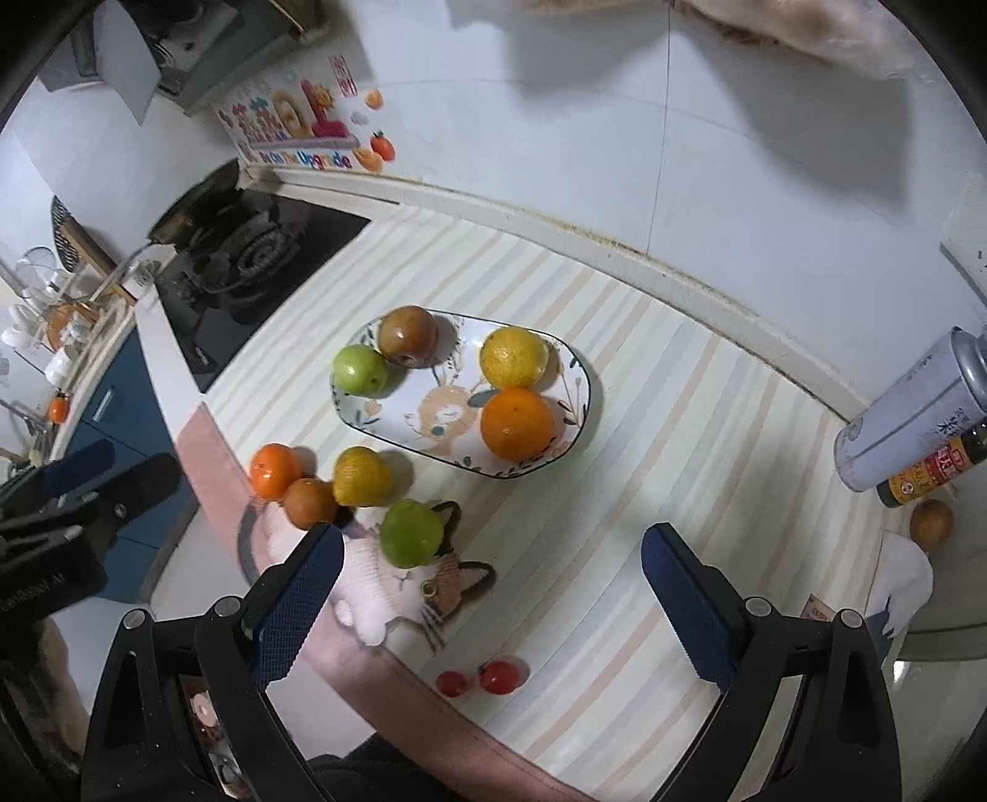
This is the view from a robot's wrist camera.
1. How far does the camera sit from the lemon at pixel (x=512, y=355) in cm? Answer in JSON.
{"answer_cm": 33.4}
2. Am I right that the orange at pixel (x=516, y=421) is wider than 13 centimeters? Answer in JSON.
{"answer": false}
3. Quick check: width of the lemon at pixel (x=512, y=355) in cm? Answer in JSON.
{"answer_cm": 6.2}
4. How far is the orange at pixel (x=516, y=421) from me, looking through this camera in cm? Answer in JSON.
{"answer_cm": 31.3}
